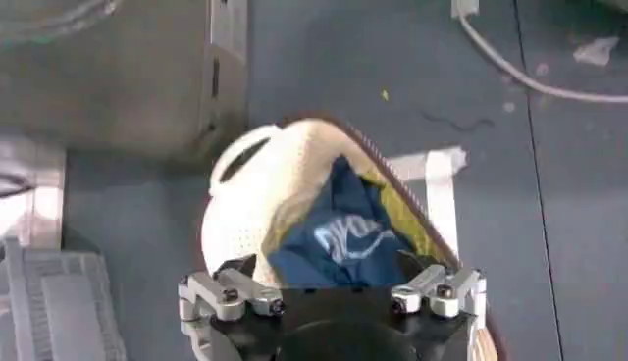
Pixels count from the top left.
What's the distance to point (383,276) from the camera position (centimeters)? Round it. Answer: It's 60 centimeters away.
